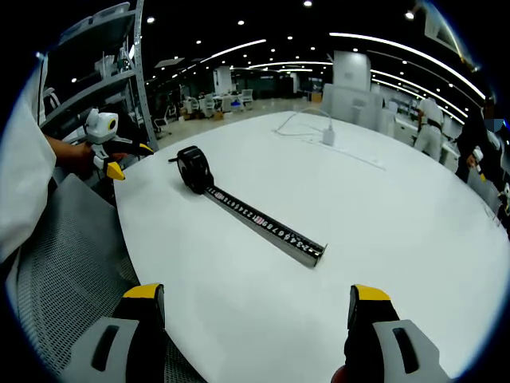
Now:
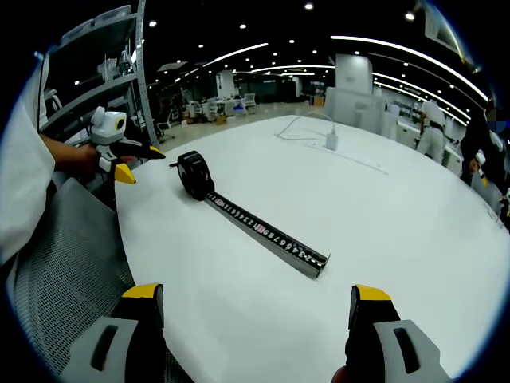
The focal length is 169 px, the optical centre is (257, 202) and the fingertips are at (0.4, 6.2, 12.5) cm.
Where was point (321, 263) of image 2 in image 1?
[319, 253]
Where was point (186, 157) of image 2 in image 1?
[186, 152]
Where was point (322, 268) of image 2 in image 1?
[319, 257]
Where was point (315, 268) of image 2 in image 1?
[313, 257]
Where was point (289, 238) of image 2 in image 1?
[287, 229]
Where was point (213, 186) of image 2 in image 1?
[213, 180]
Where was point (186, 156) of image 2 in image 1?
[186, 151]
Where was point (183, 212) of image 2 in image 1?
[183, 206]
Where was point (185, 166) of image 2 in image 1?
[185, 161]
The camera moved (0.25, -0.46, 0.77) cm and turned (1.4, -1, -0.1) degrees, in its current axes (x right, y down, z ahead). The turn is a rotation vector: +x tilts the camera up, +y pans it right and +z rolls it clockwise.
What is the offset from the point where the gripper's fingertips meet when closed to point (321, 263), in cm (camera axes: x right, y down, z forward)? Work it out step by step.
Match in image 1: (319, 253)
Lens distortion: small
Corrected for the turn = (319, 253) rotated by (-1.4, 1, 0.1) degrees = (323, 258)
Parallax in y = 258 - 263 = -5 px, too small to triangulate
Depth by eye: about 17.9 cm
Right of the camera: about 7.6 cm
Down from the camera: about 7.2 cm
From the fingertips = (right, down, depth) - fingertips = (7.6, 7.2, 17.9) - (0.4, 6.2, 12.5) = (7.2, 1.0, 5.4) cm
Would the fingertips close on that exact spot? no
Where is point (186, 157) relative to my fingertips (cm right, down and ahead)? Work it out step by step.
Match in image 1: (186, 152)
Lens distortion: small
Corrected for the turn = (186, 152) rotated by (-1.4, 1, 0.1) degrees = (190, 157)
Parallax in x = 190 - 186 = 4 px, too small to triangulate
Depth by eye: about 29.0 cm
Right of the camera: about -13.2 cm
Down from the camera: about -8.4 cm
From the fingertips = (right, down, depth) - fingertips = (-13.2, -8.4, 29.0) - (0.4, 6.2, 12.5) = (-13.6, -14.6, 16.5) cm
Would the fingertips close on that exact spot? no
